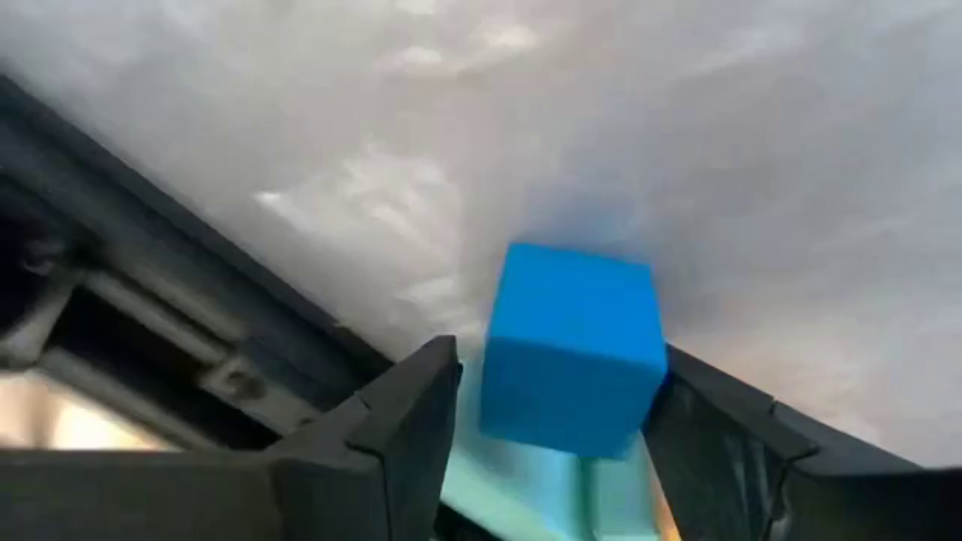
- What's the blue block's width?
- 3cm
